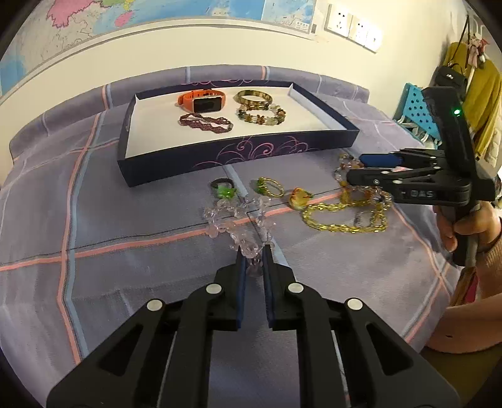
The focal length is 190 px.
**Set the gripper width for the amber pendant at (300, 198): how wide is it (mm)? Digits only.**
19

**Farther one, the orange watch at (201, 102) or the dark blue tray at (238, 154)?**
orange watch

